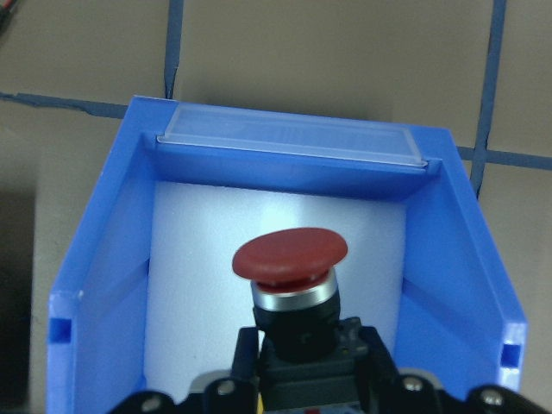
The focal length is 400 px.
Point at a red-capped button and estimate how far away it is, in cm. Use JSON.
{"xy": [290, 258], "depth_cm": 14.0}
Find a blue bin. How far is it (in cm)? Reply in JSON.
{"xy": [461, 331], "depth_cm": 20.5}
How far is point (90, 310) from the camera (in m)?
0.17
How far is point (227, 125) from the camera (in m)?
0.24
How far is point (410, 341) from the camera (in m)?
0.26
